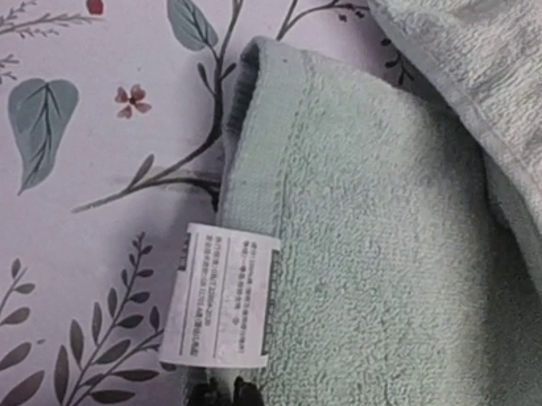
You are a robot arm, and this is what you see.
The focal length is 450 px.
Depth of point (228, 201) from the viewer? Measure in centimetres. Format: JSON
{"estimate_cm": 11.1}
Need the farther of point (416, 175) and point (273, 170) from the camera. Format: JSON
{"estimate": "point (416, 175)"}
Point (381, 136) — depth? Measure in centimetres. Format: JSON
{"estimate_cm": 13.7}
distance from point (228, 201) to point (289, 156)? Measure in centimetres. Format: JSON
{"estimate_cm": 2.3}
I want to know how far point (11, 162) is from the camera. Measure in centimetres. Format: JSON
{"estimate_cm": 10.0}
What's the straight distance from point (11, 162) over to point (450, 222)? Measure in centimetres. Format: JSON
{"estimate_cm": 13.3}
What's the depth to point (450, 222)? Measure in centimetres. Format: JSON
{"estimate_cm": 14.1}
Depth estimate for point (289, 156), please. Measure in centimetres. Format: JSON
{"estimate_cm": 12.2}
